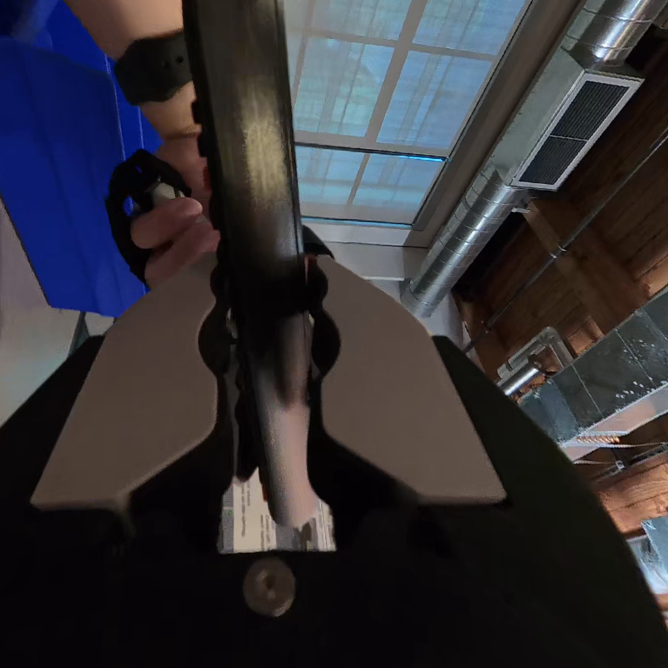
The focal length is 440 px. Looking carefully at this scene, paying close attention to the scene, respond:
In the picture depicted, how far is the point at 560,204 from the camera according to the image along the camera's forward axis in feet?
10.544

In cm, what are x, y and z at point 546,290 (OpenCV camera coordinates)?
(156.7, -37.1, 354.7)

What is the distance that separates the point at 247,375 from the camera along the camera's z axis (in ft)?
0.424

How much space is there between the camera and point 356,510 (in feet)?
0.253

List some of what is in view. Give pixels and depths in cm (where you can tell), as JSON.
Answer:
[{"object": "single blue bin", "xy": [49, 157], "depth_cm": 26.6}, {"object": "black watch band", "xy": [156, 67]}, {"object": "black remote", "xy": [246, 101], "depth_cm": 8.7}]

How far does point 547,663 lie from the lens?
0.052 m

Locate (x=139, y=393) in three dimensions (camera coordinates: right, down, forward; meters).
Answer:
(-0.037, 0.011, 0.078)

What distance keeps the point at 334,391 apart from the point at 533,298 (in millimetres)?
3917

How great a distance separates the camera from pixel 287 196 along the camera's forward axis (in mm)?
102

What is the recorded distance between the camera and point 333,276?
115mm

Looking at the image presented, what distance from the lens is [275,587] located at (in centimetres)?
5.5

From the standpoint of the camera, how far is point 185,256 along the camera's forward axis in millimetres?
191
